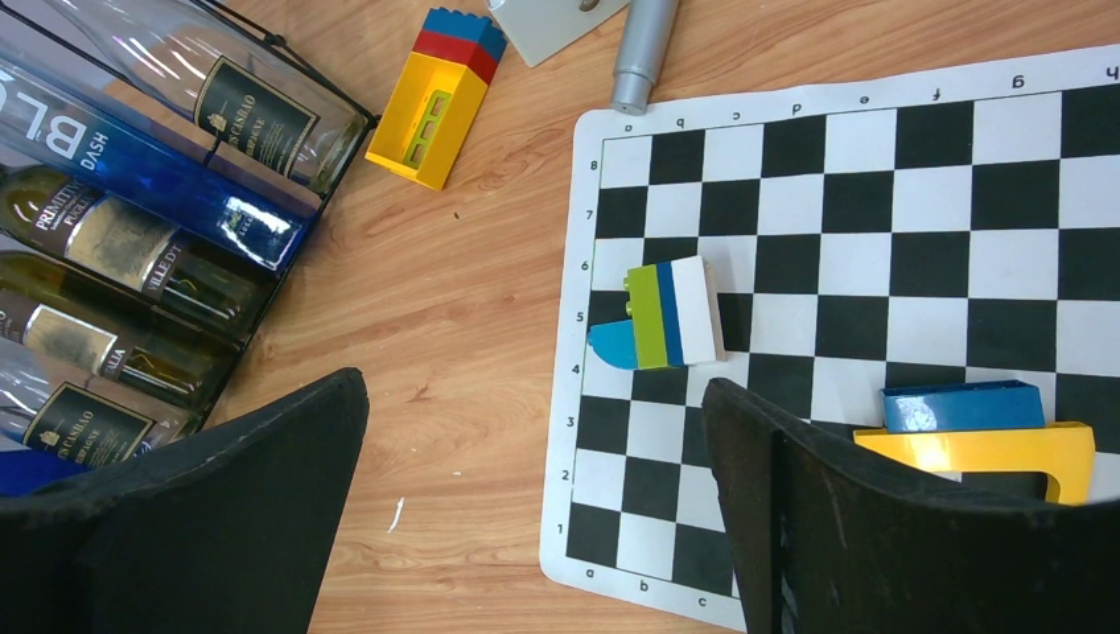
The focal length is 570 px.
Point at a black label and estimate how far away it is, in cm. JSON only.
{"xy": [246, 112], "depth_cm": 43.6}
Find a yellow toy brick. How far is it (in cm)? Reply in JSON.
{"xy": [402, 145], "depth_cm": 49.2}
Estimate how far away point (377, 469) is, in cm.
47.6
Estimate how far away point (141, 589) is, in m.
0.070
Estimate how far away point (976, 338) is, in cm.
29.7
